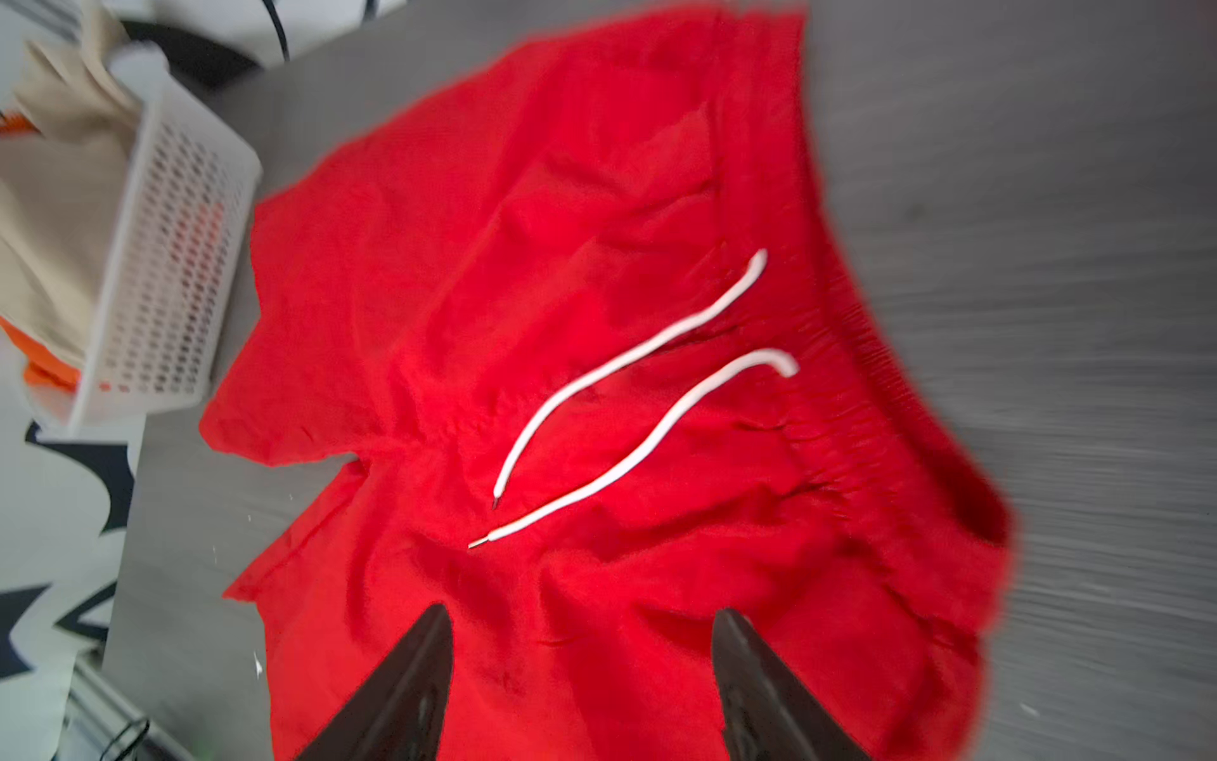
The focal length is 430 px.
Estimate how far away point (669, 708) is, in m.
0.211
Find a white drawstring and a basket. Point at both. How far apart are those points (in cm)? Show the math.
White drawstring: at (779, 360), depth ≈ 20.6 cm
Basket: at (196, 170), depth ≈ 42.0 cm
Gap in the image plane ≈ 51.0 cm
Depth gap = 42.0 - 20.6 = 21.4 cm
Straight-line distance = √(gap in the image plane² + depth gap²) = √(51.0² + 21.4²) = 55.3 cm
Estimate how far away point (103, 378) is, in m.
0.385
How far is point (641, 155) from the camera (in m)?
0.251
